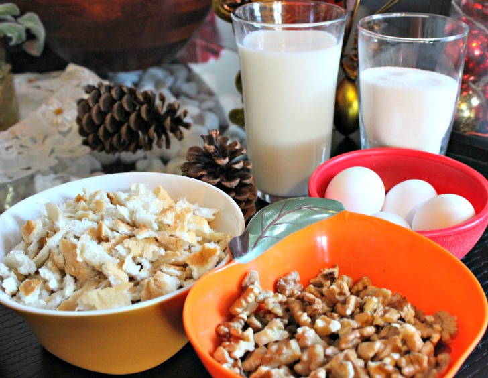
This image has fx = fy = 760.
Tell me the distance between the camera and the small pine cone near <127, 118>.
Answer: About 747 millimetres
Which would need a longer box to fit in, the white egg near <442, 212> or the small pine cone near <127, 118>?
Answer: The small pine cone
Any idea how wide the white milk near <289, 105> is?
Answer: About 76 millimetres
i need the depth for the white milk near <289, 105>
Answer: About 650 millimetres
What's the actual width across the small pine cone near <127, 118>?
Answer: About 63 millimetres
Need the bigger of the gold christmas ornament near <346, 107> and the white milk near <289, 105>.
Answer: The white milk
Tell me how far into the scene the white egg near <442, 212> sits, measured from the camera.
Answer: About 570 millimetres
